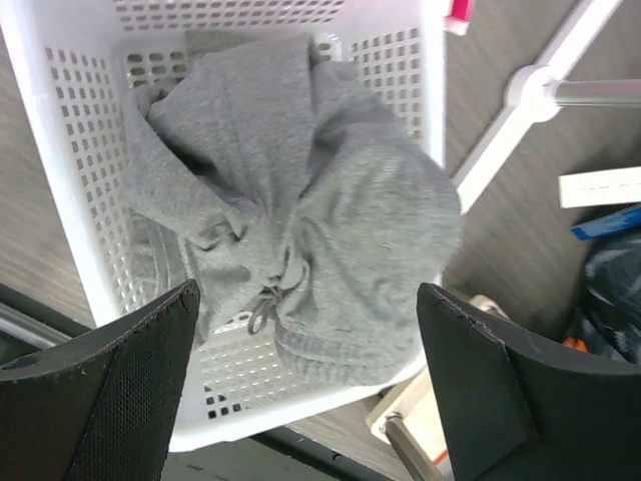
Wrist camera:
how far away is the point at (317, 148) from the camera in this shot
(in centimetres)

21.2

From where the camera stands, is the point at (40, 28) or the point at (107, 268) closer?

point at (40, 28)

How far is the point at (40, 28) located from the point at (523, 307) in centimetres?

58.7

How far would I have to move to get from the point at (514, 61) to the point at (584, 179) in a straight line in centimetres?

18.0

